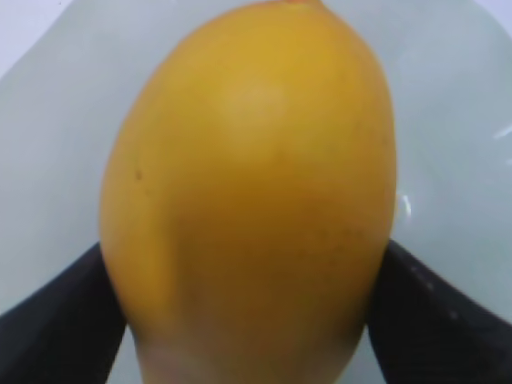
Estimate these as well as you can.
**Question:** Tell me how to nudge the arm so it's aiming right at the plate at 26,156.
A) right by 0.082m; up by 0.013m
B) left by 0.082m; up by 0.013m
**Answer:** B

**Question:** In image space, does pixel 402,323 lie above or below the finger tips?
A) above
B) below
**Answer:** B

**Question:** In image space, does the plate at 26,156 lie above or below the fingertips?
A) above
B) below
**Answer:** A

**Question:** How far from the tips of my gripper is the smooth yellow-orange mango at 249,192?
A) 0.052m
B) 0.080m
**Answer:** A

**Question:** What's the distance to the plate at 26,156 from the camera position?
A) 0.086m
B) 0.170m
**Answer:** B

